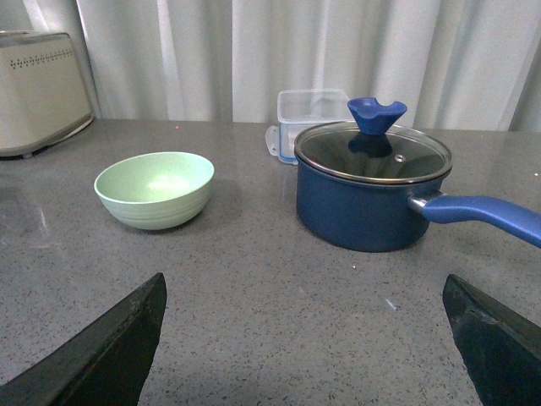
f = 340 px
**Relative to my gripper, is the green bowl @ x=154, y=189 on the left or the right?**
left

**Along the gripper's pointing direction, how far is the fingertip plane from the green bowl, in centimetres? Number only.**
31.0

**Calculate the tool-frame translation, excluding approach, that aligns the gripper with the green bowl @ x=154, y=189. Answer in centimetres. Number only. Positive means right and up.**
-15.9, -12.7

